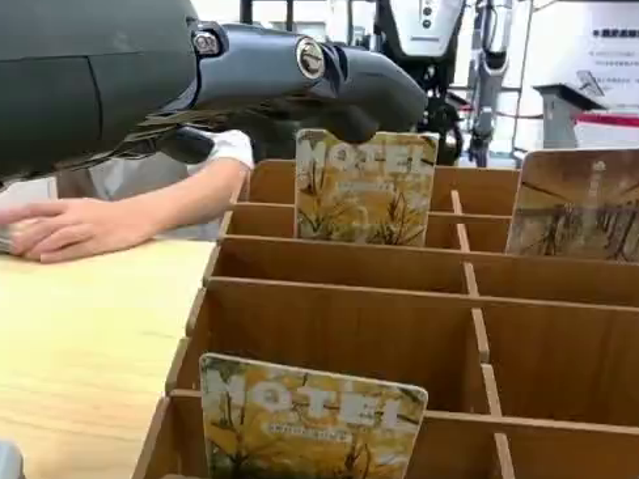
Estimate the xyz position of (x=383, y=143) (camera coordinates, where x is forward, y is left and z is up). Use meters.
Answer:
(0.209, -0.023, 0.035)

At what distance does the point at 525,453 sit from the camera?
156 mm

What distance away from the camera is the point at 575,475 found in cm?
15.7

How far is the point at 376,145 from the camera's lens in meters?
0.210

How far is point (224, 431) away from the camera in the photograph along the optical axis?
5.35 inches

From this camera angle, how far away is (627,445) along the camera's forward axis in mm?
153

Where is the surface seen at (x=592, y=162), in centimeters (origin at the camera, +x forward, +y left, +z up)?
(20.0, -9.3, 2.6)

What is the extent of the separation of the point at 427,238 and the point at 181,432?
0.418 ft

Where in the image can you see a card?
(312,425)

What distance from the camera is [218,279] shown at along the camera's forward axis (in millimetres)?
198

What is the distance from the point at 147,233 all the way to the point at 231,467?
49.1cm

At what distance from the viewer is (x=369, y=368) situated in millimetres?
204

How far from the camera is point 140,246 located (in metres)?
0.598
